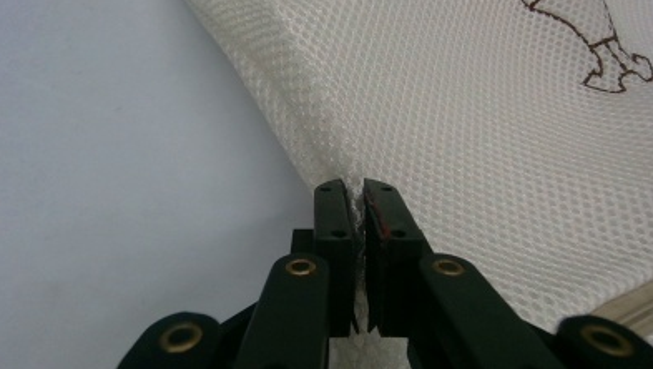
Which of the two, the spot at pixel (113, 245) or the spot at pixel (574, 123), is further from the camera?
spot at pixel (574, 123)
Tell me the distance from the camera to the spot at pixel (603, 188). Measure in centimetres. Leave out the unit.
17.5
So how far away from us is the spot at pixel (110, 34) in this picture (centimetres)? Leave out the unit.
18.3
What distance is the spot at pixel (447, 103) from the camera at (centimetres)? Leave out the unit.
18.4
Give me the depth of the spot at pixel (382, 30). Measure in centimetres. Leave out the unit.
18.9
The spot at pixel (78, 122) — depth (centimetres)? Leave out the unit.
15.5
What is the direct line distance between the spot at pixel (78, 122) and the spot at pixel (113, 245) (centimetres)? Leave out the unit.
6.4
